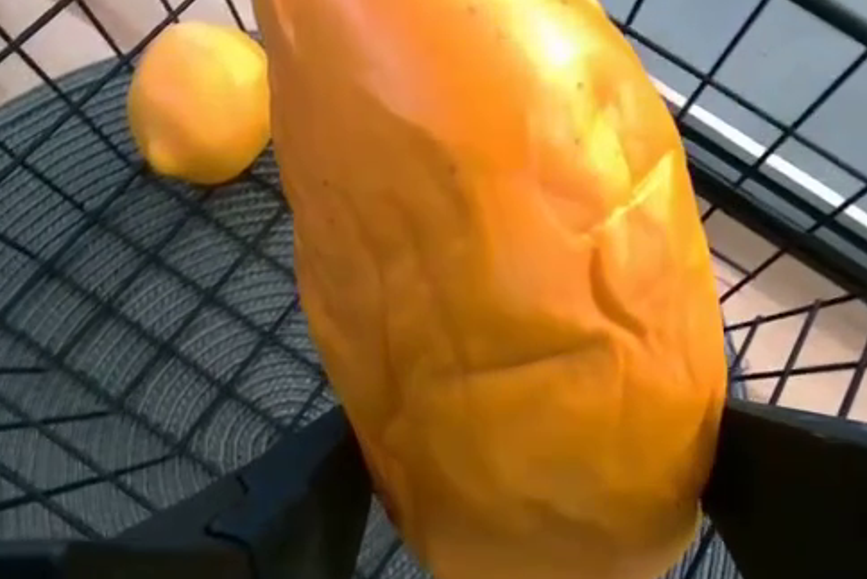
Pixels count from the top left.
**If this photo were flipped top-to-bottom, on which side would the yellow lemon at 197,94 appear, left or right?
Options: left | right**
left

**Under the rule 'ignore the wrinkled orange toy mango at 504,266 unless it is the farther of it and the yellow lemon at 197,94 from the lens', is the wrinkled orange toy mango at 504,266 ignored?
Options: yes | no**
yes

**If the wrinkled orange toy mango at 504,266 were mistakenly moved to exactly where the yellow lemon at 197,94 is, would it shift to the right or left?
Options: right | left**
left

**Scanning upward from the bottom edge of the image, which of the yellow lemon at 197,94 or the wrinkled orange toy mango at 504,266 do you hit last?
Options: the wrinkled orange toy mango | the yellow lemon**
the yellow lemon

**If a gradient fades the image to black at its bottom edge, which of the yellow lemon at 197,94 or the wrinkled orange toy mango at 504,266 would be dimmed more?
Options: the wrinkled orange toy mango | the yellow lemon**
the wrinkled orange toy mango

